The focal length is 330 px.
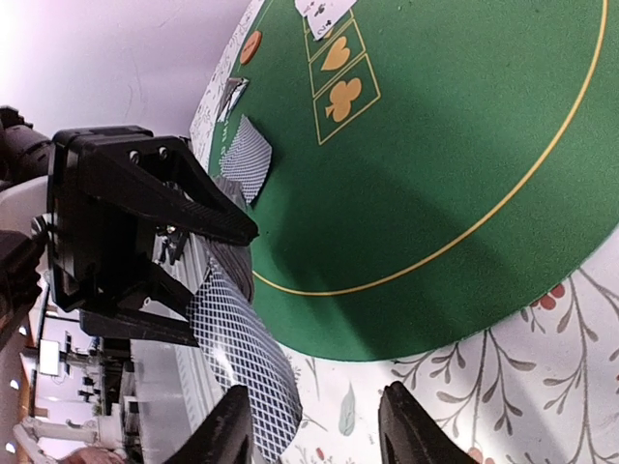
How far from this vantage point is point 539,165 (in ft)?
0.322

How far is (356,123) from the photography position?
18.6cm

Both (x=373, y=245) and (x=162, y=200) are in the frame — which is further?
(x=373, y=245)

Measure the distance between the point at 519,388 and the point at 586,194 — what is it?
0.070 m

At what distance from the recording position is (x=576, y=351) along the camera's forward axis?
77 millimetres

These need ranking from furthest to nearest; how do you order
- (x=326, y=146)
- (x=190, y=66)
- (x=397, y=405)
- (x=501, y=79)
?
(x=190, y=66) → (x=326, y=146) → (x=501, y=79) → (x=397, y=405)

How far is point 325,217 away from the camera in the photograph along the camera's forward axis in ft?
0.634

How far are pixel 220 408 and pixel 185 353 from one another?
12.84 inches

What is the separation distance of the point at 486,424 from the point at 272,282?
6.48 inches

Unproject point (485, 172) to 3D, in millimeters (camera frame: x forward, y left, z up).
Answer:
(117, -69, 23)

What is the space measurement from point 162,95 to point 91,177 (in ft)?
1.865

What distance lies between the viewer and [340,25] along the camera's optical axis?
22.0 cm

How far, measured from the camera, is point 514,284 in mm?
100

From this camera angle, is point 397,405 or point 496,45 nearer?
point 397,405

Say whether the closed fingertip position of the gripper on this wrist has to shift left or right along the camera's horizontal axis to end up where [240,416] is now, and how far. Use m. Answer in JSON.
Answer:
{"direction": "left", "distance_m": 0.021}

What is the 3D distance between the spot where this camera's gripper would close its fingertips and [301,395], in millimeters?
102

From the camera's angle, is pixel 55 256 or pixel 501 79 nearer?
pixel 501 79

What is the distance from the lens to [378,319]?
14.7 centimetres

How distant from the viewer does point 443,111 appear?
0.137 m

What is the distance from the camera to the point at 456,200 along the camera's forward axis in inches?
4.95

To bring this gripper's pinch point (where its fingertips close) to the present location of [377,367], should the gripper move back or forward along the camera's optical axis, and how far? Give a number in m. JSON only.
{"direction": "forward", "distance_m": 0.050}

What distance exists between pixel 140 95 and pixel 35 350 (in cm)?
348.3

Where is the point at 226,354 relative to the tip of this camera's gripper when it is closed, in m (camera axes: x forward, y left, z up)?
(0.030, 0.035, 0.002)

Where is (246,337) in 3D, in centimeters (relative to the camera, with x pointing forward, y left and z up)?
(12.1, 2.5, -4.2)

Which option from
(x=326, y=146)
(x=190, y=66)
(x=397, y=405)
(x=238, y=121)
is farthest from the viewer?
(x=190, y=66)

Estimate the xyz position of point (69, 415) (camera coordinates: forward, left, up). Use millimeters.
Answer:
(2454, 2568, -1967)

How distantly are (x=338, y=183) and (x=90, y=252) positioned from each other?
0.464 ft
